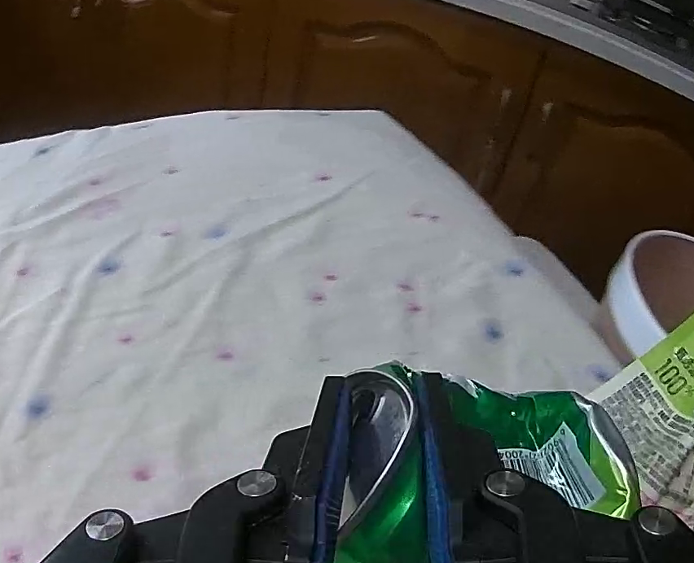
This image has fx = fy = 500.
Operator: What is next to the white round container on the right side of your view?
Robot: A green and white printed package is next to the white round container.
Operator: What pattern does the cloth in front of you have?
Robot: Small pink and blue spots
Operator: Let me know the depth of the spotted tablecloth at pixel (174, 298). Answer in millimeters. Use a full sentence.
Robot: As far as I can tell, the spotted tablecloth at pixel (174, 298) is 277 millimeters from the camera.
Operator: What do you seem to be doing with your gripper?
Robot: You seem to be picking up or moving a crushed can.
